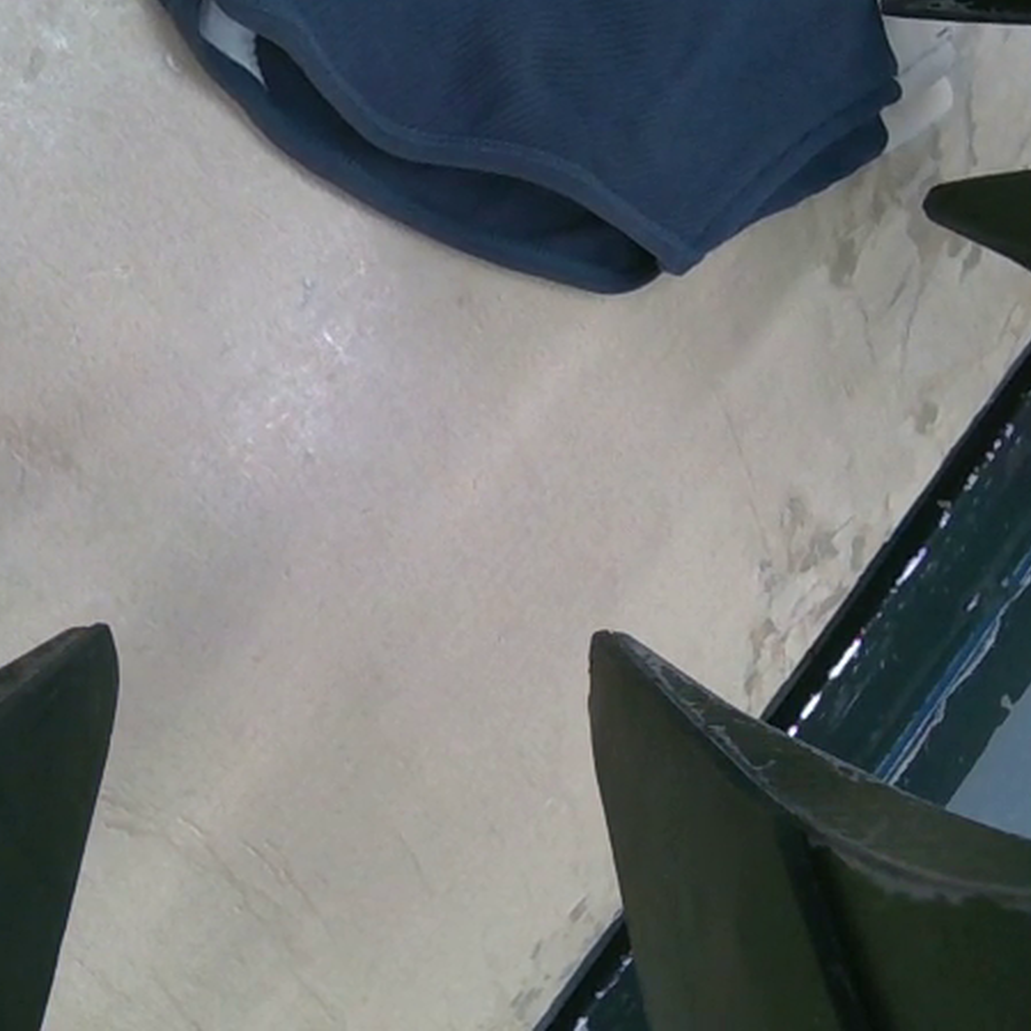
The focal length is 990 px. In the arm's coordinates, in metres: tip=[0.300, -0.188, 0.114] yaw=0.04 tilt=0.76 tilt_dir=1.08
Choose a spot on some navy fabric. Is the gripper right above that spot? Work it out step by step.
Navy fabric: pixel (577, 95)
Spot straight below the gripper: (175, 504)
Gap right in the picture ≈ 0.105 m
Gap up in the picture ≈ 0.102 m
Picture right, in the arm's axes = (cos(yaw), sin(yaw)) = (cos(0.04), sin(0.04)) = (0.999, 0.040)
Picture up, in the arm's axes = (-sin(yaw), cos(yaw)) = (-0.040, 0.999)
Move = gap right × picture right + gap up × picture up = 0.105 × (0.999, 0.040) + 0.102 × (-0.040, 0.999) = (0.101, 0.106) m
Goal = tip + move = (0.300, -0.188) + (0.101, 0.106) = (0.401, -0.082) m
Distance to move = √(0.101² + 0.106²) = 0.146 m
Lined up (within 0.02 m)? 0.146 ≥ 0.02, so no
